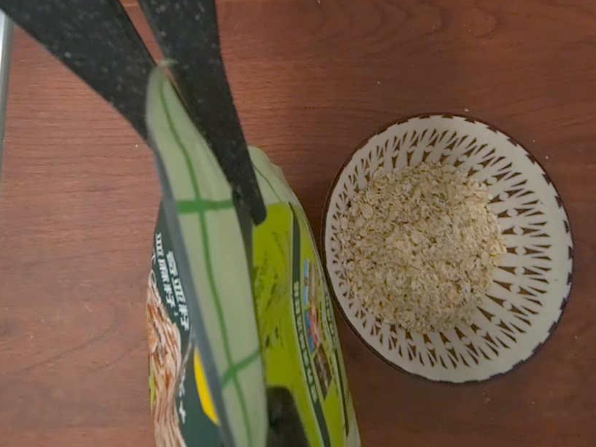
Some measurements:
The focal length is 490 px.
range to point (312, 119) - 29 cm
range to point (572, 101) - 30 cm
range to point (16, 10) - 7 cm
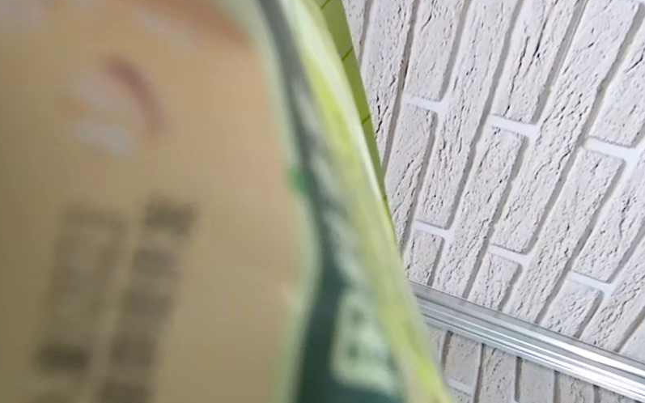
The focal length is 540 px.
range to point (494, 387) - 73 cm
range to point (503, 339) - 75 cm
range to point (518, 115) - 56 cm
